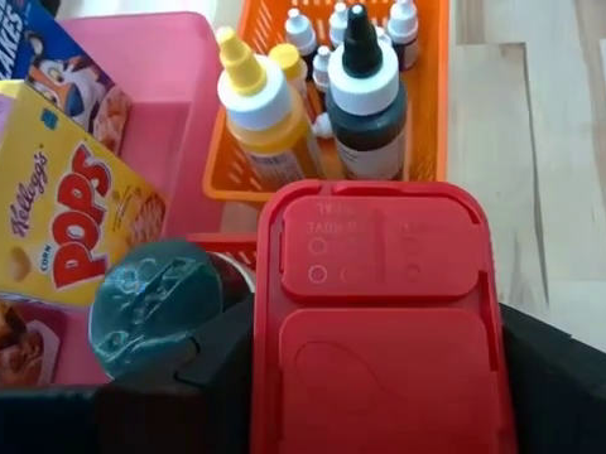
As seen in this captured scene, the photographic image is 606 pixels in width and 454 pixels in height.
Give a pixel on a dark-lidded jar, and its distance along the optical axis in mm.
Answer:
[157,309], 119 mm

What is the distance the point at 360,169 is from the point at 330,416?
14.6 centimetres

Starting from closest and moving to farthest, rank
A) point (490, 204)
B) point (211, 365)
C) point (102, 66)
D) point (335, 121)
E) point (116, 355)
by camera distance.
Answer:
point (211, 365), point (116, 355), point (335, 121), point (490, 204), point (102, 66)

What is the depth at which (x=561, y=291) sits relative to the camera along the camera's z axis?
0.667 ft

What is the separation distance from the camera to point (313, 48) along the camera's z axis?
24.8cm

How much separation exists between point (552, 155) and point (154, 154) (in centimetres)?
25.0

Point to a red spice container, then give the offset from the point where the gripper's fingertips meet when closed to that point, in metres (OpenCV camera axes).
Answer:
(379, 303), offset (-0.003, -0.006, -0.033)

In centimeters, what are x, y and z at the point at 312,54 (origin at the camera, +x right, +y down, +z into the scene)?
(0.6, -10.5, 25.1)

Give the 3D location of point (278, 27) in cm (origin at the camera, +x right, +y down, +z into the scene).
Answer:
(-1.4, -12.2, 25.1)

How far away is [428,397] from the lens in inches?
2.73

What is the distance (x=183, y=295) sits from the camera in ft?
0.392

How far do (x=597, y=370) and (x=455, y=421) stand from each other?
0.080ft

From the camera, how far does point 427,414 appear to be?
0.226 ft

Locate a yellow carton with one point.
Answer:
(43,207)

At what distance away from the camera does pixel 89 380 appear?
24.0 centimetres

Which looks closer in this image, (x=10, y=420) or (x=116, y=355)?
(x=10, y=420)

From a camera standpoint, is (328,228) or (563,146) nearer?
(328,228)

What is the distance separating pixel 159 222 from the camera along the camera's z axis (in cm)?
24.2

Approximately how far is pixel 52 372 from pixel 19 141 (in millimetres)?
151

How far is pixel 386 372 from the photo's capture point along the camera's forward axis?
0.231ft
